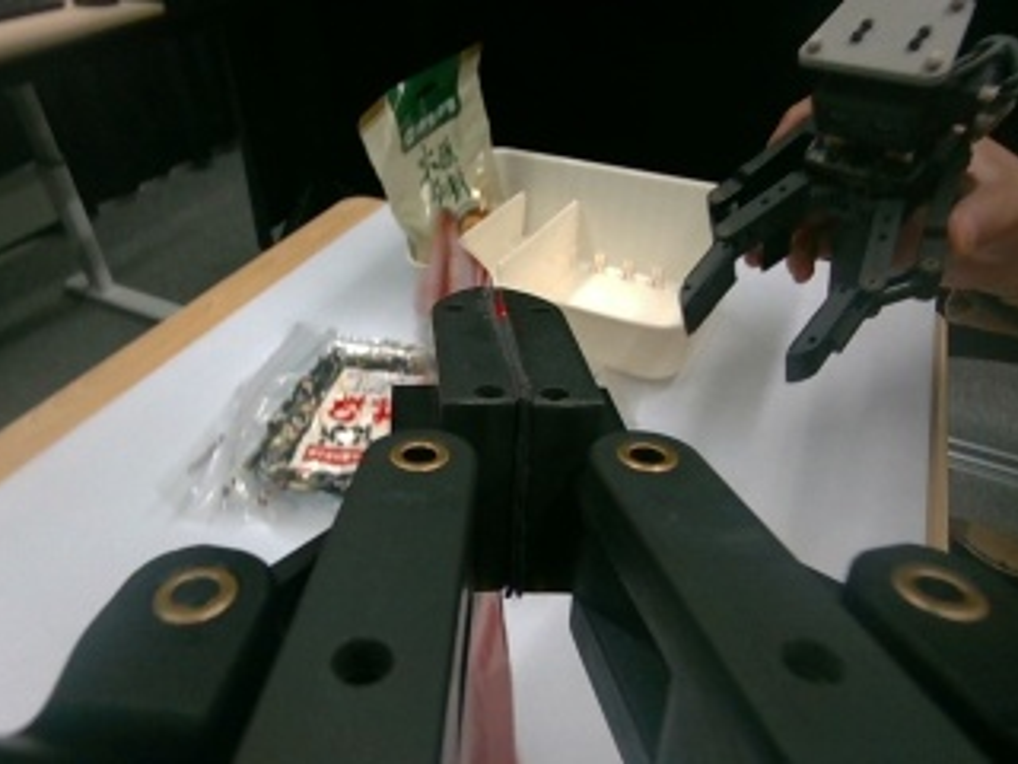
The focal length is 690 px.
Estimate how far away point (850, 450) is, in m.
0.420
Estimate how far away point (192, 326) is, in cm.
59.1
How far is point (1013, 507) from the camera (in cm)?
121.2
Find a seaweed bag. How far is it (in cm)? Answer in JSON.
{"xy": [424, 122], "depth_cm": 50.8}
